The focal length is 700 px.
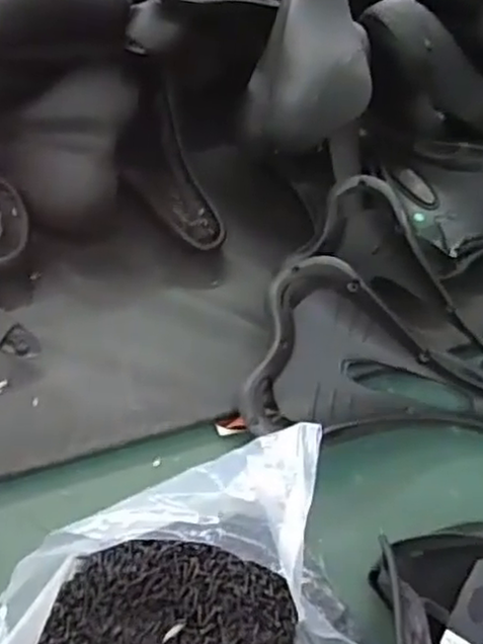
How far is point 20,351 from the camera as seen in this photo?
0.58 meters

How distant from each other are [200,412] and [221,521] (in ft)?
0.42

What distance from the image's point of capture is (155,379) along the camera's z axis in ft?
1.91

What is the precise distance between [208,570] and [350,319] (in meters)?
0.22

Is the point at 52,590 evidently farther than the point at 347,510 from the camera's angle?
No

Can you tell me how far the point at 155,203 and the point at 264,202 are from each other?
10.8 centimetres

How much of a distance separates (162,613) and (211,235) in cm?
31.2

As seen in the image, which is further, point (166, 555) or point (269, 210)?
point (269, 210)

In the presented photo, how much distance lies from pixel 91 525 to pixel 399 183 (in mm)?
421

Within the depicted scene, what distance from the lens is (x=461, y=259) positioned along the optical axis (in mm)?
618

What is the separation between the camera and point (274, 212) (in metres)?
0.68

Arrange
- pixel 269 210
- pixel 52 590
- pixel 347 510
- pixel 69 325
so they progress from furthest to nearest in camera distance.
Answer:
pixel 269 210 → pixel 69 325 → pixel 347 510 → pixel 52 590

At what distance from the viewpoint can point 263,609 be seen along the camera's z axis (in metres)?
0.48

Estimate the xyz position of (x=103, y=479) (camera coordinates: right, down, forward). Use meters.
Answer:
(-0.107, 0.122, 0.556)

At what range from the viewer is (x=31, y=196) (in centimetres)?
61.9

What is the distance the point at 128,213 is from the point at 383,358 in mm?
270

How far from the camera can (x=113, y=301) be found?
616 millimetres

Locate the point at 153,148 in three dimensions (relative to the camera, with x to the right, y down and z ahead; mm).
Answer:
(-87, -172, 683)

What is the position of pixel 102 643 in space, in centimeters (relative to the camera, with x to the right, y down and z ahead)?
(-9.3, 21.5, 48.5)

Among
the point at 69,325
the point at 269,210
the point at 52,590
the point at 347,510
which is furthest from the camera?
the point at 269,210

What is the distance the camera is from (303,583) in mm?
480

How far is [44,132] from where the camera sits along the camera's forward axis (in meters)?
0.62

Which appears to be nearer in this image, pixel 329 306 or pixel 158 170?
pixel 329 306
